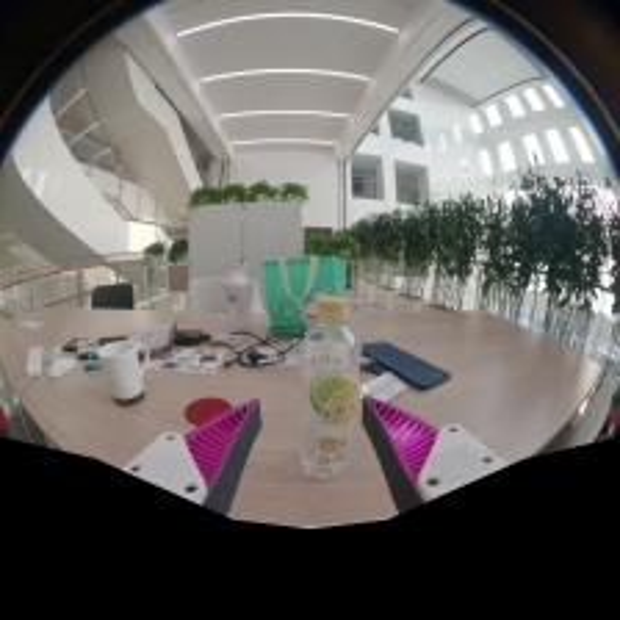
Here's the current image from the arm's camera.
**Between the dark blue notebook at pixel (405, 363) and the wooden table at pixel (471, 347), which is further from where the shot was taken?**
wooden table

**Tell me the distance from the viewpoint to the point at (225, 197). Give it in m.**
2.98

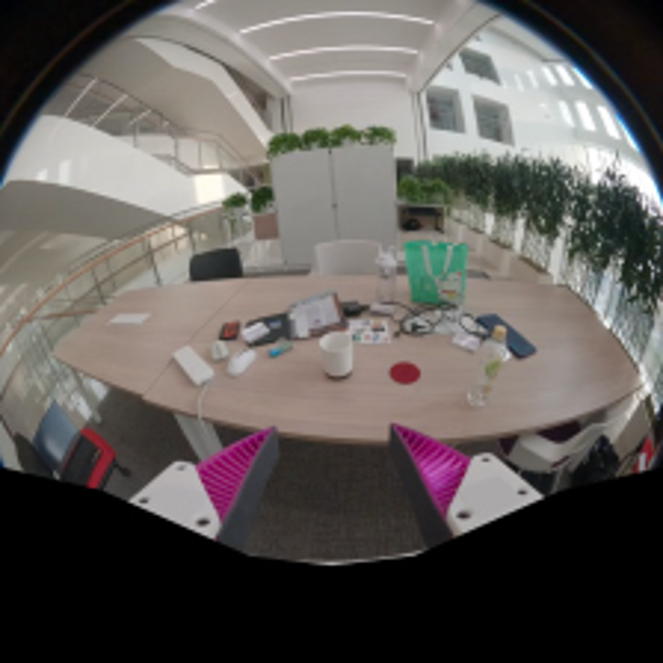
**Between the black chair at pixel (214, 264) and the point at (327, 318), which is further from where the shot was taken?**
black chair at pixel (214, 264)

**Tell me the distance from the viewpoint to the small cup at pixel (338, 353). Give it in m.**
0.66

